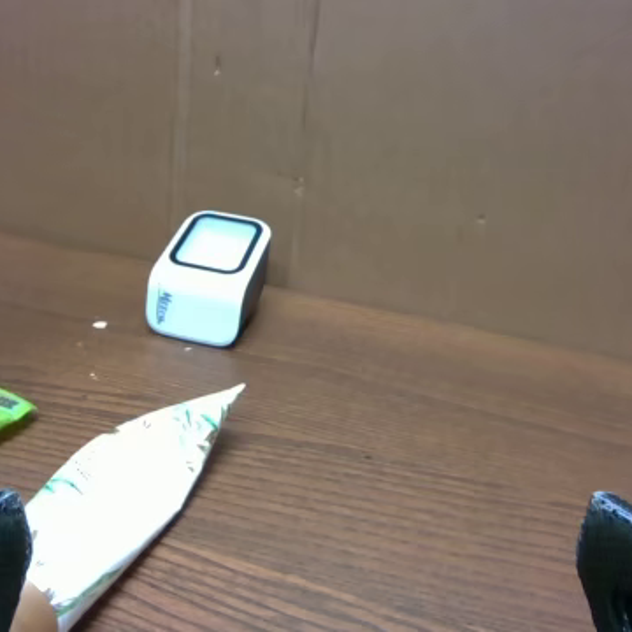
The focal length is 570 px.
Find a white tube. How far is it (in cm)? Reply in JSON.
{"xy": [100, 509], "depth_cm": 28.6}
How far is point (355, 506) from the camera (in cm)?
35.9
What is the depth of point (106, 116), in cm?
64.7
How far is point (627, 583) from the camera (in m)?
0.081
